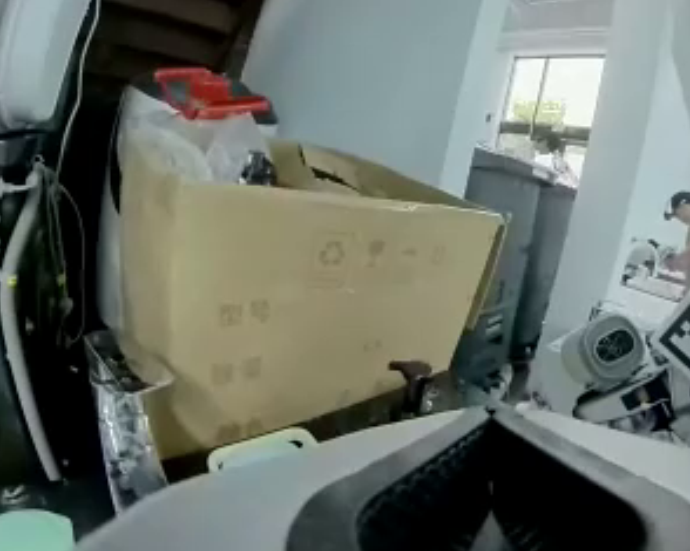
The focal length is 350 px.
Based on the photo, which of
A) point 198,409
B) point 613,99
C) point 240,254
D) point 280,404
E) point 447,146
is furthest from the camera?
point 613,99

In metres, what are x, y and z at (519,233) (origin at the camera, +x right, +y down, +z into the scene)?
(0.649, -0.156, 1.215)

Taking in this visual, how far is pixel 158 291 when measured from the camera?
14.47 inches

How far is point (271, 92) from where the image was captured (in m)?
1.65

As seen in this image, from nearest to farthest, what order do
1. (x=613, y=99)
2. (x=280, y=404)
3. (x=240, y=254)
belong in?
(x=240, y=254)
(x=280, y=404)
(x=613, y=99)

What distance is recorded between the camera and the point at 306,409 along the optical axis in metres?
0.51

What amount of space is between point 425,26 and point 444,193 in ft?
1.58

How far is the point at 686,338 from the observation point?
225 mm

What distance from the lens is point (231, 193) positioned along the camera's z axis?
1.105 feet

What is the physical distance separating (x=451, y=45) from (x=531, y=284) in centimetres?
113.7

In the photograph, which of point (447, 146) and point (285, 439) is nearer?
point (285, 439)

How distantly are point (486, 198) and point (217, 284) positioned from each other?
91.1cm

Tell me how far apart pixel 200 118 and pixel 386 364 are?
0.47m

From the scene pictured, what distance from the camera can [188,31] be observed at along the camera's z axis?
177.8 centimetres

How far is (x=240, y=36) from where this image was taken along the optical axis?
1915 mm

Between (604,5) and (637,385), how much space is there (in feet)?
11.15

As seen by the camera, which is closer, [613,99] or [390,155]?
[390,155]

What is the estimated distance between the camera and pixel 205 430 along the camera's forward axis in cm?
43.0

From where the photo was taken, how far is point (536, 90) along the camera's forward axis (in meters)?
3.35

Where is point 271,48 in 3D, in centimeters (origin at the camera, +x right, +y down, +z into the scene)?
(-45.1, -113.7, 169.7)

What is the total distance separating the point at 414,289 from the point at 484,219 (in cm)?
17.9

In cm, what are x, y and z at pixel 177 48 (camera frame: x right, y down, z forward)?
(-101.5, -118.9, 180.3)

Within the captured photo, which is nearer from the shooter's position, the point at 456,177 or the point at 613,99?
the point at 456,177
